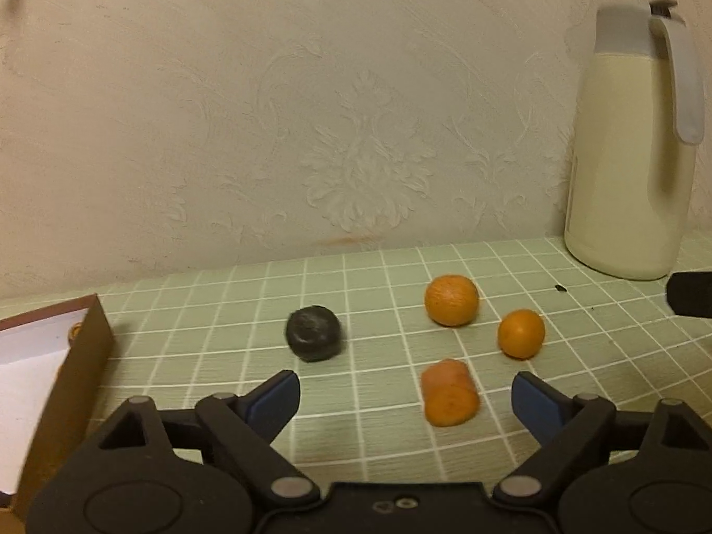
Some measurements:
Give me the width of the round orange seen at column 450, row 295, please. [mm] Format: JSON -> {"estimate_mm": 39}
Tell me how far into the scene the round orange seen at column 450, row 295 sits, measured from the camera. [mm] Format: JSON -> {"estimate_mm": 276}
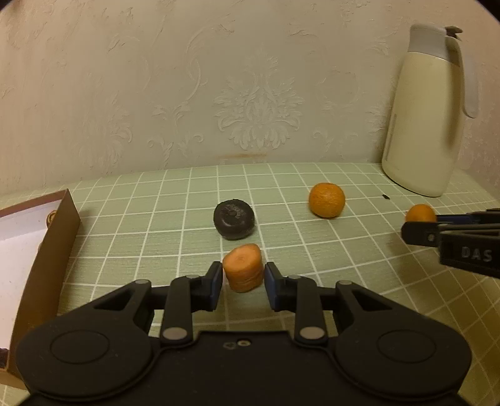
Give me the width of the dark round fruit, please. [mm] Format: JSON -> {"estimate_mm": 38}
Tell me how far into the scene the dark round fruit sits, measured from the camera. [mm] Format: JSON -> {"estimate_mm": 211}
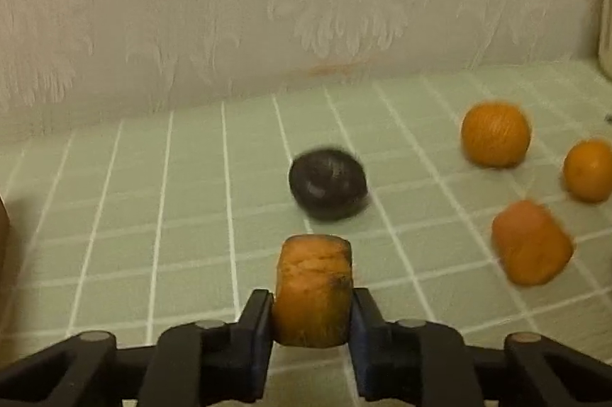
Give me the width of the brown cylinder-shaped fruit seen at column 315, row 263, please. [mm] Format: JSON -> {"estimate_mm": 22}
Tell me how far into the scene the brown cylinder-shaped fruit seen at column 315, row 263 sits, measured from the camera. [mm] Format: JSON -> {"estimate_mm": 153}
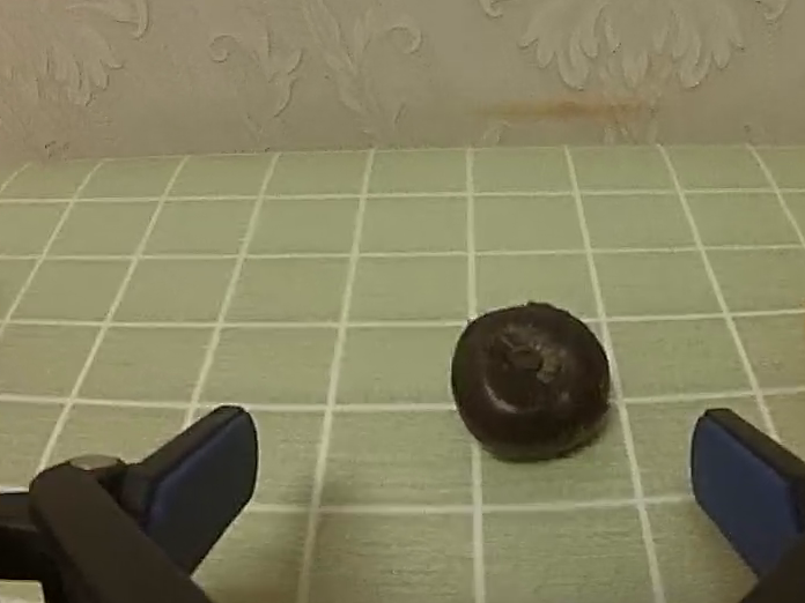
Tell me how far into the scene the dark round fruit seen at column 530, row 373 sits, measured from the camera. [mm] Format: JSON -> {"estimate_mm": 200}
